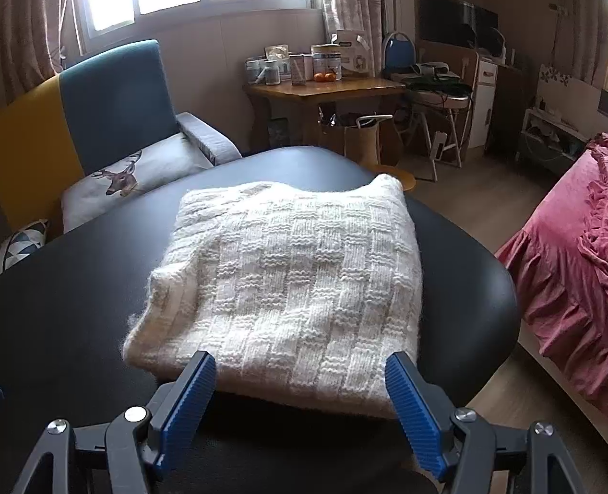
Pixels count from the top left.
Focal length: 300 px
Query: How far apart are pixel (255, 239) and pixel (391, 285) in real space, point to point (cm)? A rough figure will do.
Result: 12 centimeters
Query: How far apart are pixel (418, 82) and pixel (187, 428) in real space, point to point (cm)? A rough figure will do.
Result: 156 centimeters
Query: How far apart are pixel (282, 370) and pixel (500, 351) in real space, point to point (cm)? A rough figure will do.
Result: 24 centimeters
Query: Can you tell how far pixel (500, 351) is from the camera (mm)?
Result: 249 millimeters
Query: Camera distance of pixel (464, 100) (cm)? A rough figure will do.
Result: 122 centimeters
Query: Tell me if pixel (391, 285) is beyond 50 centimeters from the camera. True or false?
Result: False
